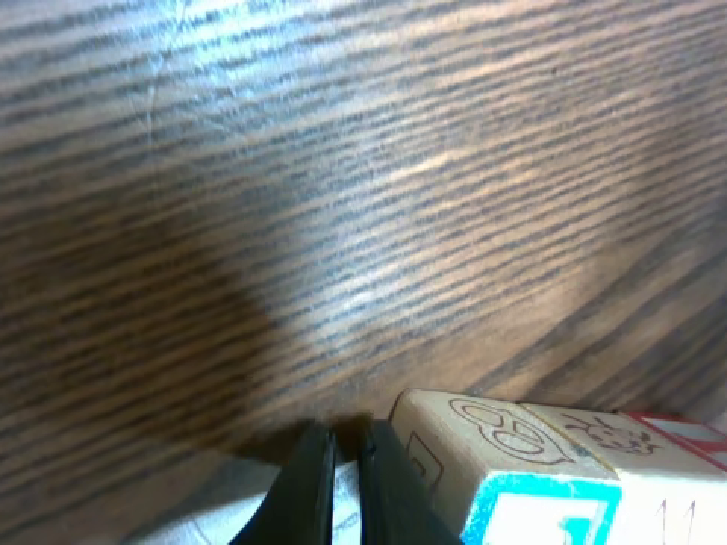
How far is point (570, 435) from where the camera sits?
98 mm

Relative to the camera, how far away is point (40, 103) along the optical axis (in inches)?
2.70

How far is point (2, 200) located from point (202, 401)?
0.148 ft

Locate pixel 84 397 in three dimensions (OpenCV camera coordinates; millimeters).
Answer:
(-46, 21, 79)

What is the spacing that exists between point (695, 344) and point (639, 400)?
21mm

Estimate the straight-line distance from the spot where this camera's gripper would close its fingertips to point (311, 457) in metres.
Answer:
0.019

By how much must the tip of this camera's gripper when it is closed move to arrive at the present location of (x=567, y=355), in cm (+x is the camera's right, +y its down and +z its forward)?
(5.2, -1.5, 2.0)

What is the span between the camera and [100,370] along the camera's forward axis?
7.9cm

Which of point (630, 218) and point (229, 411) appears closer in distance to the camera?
point (229, 411)

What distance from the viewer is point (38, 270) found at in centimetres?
7.3

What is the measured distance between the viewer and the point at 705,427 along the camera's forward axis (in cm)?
12.8

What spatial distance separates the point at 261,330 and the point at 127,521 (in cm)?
4.2

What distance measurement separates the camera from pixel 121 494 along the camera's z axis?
0.085 metres

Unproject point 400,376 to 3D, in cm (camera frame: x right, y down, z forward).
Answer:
(0.7, 2.1, 10.0)

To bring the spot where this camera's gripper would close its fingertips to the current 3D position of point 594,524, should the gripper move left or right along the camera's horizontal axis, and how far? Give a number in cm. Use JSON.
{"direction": "right", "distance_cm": 4.4}

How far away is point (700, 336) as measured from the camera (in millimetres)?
130

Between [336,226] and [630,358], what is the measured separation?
83 mm

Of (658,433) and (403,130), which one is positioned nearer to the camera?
(403,130)

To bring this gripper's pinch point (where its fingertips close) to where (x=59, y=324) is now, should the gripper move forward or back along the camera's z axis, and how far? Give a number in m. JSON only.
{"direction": "back", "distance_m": 0.019}

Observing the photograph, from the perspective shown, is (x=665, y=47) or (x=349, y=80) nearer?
(x=349, y=80)

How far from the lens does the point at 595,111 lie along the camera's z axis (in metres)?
0.104

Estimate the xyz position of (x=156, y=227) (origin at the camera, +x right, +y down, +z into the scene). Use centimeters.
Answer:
(-3.3, -0.7, 7.8)

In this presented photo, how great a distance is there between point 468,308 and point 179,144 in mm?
63

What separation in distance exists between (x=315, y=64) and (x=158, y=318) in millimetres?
50

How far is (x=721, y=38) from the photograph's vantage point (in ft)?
0.366
